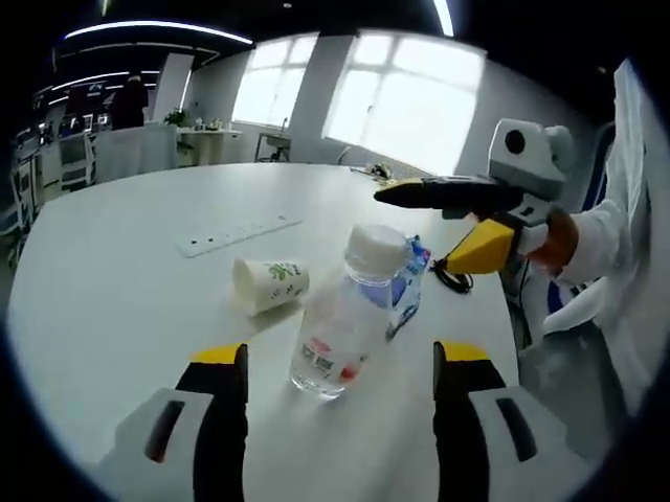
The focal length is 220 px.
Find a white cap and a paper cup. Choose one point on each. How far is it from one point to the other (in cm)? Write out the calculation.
White cap: pixel (375, 248), depth: about 10.7 cm
Paper cup: pixel (266, 284), depth: about 23.1 cm
Difference in the image plane: about 10.7 cm
Depth difference = 23.1 - 10.7 = 12.4 cm
Total distance = sqrt(difference in the image plane^2 + depth difference^2) = sqrt(10.7^2 + 12.4^2) = 16.4 cm
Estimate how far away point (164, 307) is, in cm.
20.2
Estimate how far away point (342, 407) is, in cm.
17.9
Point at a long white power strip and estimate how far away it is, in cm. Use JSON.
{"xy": [194, 246], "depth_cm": 32.3}
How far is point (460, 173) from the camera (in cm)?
199.8
